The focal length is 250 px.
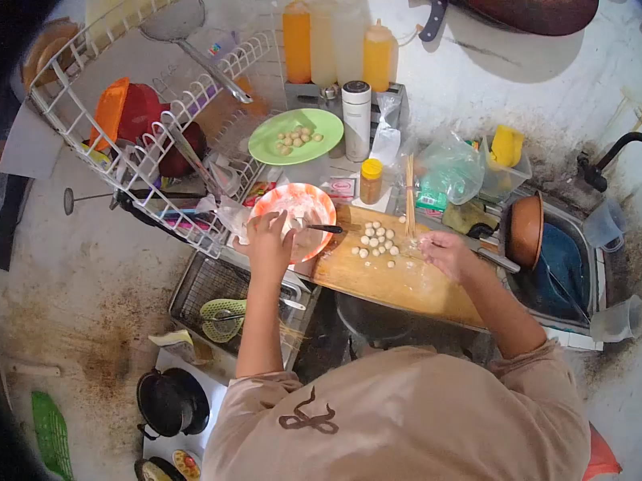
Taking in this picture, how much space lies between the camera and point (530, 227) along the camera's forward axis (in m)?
0.440

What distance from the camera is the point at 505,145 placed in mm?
412

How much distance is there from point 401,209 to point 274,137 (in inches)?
13.53

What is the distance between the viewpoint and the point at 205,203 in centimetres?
44.9

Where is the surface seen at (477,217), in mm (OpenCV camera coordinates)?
(393, -61, 530)

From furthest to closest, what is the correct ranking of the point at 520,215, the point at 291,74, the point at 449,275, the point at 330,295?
1. the point at 330,295
2. the point at 291,74
3. the point at 520,215
4. the point at 449,275

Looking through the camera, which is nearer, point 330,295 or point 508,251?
point 508,251

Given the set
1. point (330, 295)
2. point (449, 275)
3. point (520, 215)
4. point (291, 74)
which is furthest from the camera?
point (330, 295)

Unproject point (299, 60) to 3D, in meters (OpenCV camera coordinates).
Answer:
(-0.066, -0.436, 0.481)

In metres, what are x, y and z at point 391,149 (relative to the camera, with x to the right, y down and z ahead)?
(0.161, -0.216, 0.536)

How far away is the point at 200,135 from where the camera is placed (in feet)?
1.863

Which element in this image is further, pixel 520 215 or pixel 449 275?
pixel 520 215

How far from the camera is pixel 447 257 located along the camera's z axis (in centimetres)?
35.2

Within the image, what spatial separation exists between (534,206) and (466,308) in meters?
0.320

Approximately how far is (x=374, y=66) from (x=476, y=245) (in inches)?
18.82

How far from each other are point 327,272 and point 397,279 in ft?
0.474

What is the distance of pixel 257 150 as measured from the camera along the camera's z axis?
47.2 centimetres

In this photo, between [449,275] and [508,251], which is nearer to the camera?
[449,275]

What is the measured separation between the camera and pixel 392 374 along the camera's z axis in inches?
9.80

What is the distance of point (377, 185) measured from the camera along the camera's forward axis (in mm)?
535

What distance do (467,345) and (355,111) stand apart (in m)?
1.624

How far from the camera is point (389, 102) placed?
1.553ft

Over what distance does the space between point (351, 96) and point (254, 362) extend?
21.24 inches
